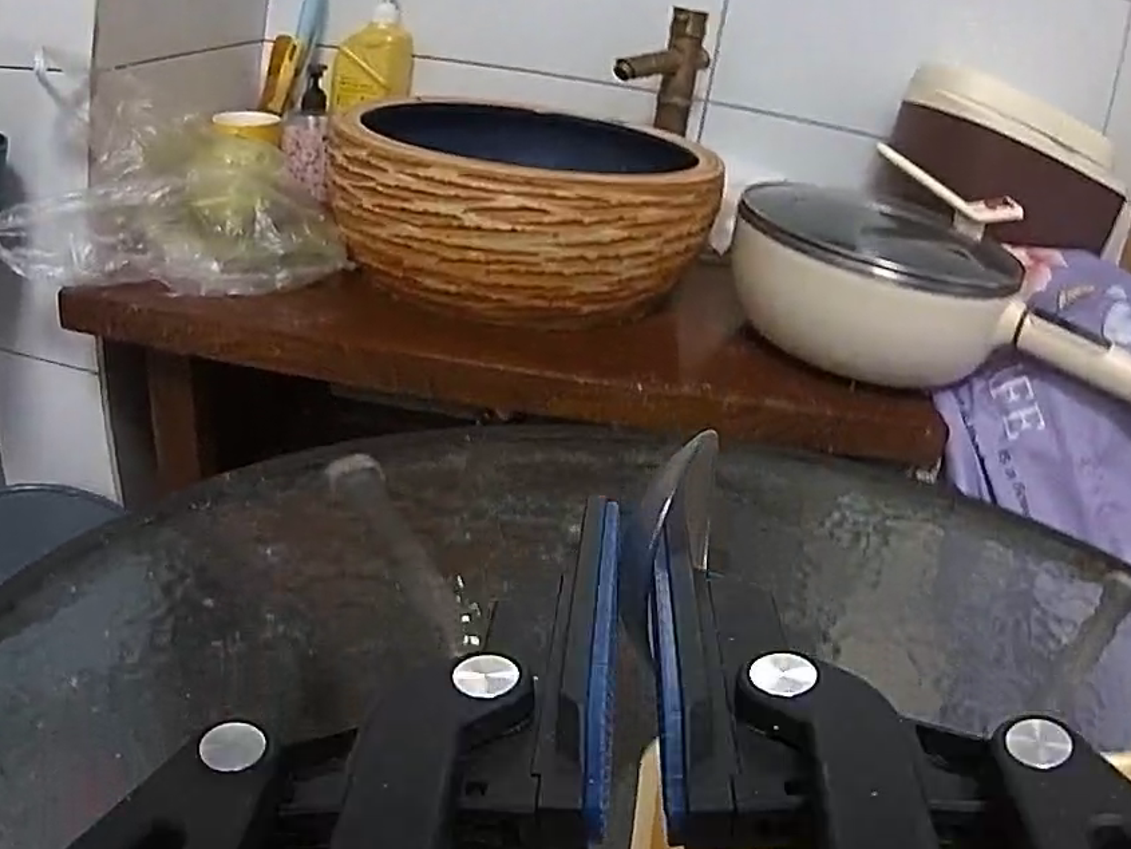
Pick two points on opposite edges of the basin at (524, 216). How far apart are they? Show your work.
Real span ~ 33.6 cm
Opposite edges: (331, 188), (704, 241)
Span in pixels = sqrt((704 - 331)**2 + (241 - 188)**2) = 377 px
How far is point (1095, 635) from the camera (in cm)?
41.7
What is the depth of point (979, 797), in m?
0.06
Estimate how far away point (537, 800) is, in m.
0.07
